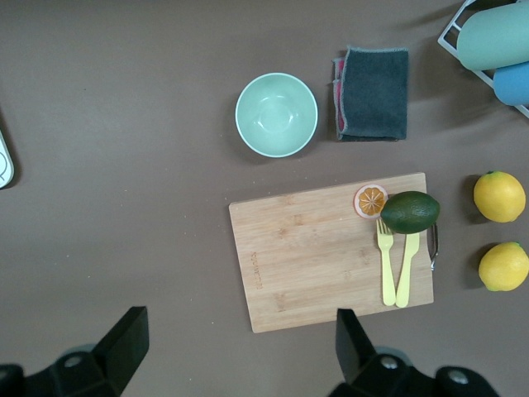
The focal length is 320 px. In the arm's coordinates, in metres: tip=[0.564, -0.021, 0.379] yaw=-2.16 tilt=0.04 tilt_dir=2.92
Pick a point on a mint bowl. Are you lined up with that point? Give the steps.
Mint bowl: pixel (276, 109)
Where the gripper would land: (254, 202)
Gap right in the image ≈ 0.036 m
Gap up in the image ≈ 0.148 m
Image right, in the arm's axes = (cos(yaw), sin(yaw)) = (cos(-2.16), sin(-2.16)) = (-0.556, -0.831)
Image up, in the arm's axes = (-sin(yaw), cos(yaw)) = (0.831, -0.556)
Move = gap right · image right + gap up · image up = 0.036 · (-0.556, -0.831) + 0.148 · (0.831, -0.556) = (0.103, -0.112) m
Target = tip + move = (0.564, -0.021) + (0.103, -0.112) = (0.667, -0.133) m
Length of the move = √(0.103² + (-0.112)²) = 0.152 m
Lined up (within 0.02 m)? 0.152 ≥ 0.02, so no
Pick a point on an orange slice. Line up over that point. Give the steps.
Orange slice: pixel (372, 196)
Where the gripper would land: (254, 202)
Gap right in the image ≈ 0.193 m
Gap up in the image ≈ 0.009 m
Image right, in the arm's axes = (cos(yaw), sin(yaw)) = (cos(-2.16), sin(-2.16)) = (-0.556, -0.831)
Image up, in the arm's axes = (-sin(yaw), cos(yaw)) = (0.831, -0.556)
Move = gap right · image right + gap up · image up = 0.193 · (-0.556, -0.831) + 0.009 · (0.831, -0.556) = (-0.100, -0.165) m
Target = tip + move = (0.564, -0.021) + (-0.100, -0.165) = (0.464, -0.186) m
Length of the move = √((-0.100)² + (-0.165)²) = 0.193 m
Already lined up (within 0.02 m)? 0.193 ≥ 0.02, so no
